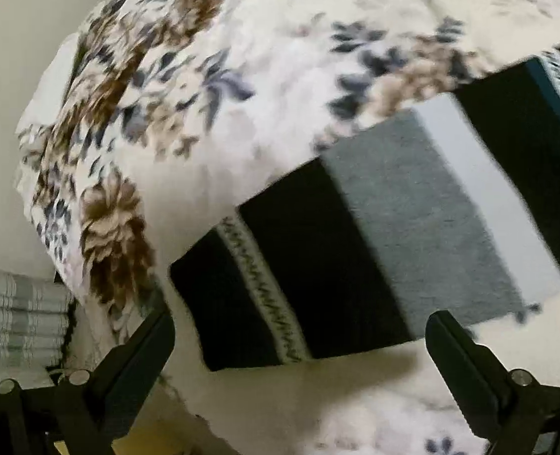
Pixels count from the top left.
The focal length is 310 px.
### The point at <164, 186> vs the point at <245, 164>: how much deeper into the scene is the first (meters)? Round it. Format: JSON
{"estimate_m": 0.04}

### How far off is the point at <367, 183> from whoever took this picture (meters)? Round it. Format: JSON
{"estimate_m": 0.18}

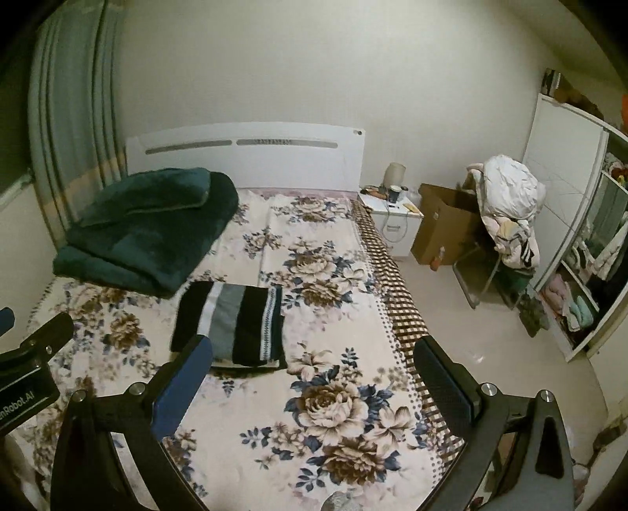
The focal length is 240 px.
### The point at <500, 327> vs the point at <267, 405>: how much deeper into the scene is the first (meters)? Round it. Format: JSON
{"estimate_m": 0.75}

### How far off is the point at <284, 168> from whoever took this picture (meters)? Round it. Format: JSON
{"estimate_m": 1.35}

